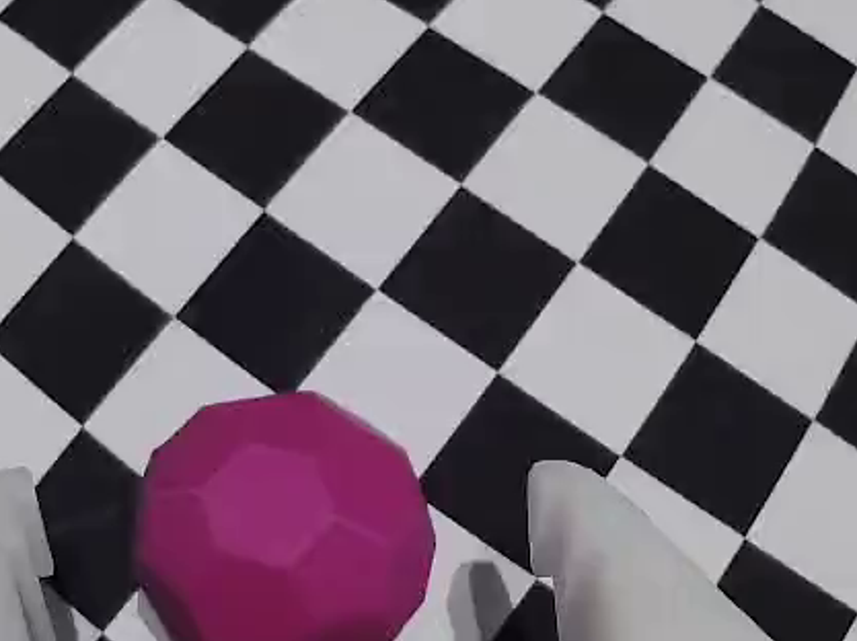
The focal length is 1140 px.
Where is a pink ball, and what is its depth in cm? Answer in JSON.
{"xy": [290, 541], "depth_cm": 10.9}
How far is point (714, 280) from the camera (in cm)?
15.7
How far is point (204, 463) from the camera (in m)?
0.113
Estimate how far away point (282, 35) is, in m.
0.169
